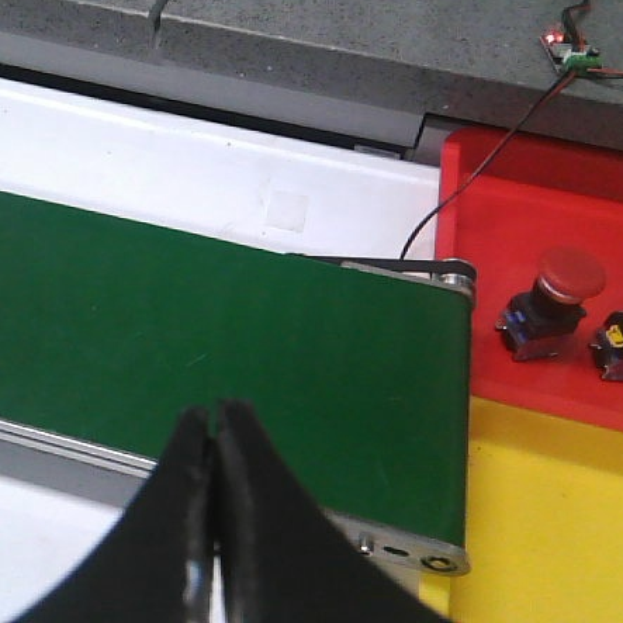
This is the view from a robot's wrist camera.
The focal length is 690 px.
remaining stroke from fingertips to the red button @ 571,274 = 28 cm
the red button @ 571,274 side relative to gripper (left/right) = right
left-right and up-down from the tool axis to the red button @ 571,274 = 21 cm to the right / 7 cm down
